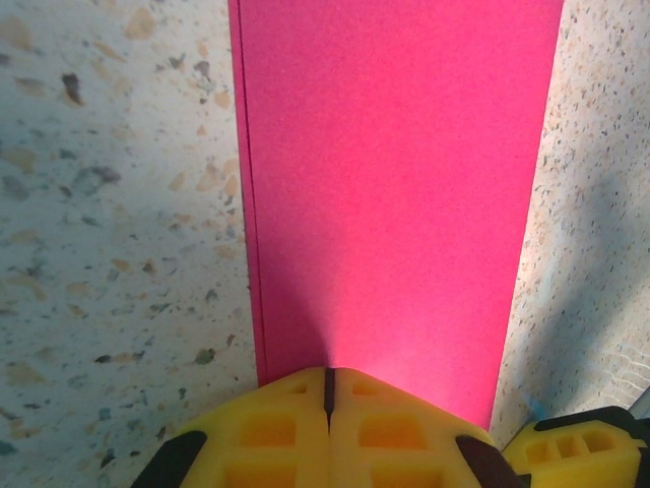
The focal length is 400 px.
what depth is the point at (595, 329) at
Approx. 207 millimeters

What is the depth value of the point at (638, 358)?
Approx. 283 millimeters

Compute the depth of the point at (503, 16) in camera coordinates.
Approx. 95 millimeters

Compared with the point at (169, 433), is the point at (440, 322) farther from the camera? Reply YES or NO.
YES

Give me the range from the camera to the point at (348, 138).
Approx. 78 millimeters

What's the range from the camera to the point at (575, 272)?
Approx. 168 millimeters

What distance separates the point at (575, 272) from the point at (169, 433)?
Approx. 168 millimeters

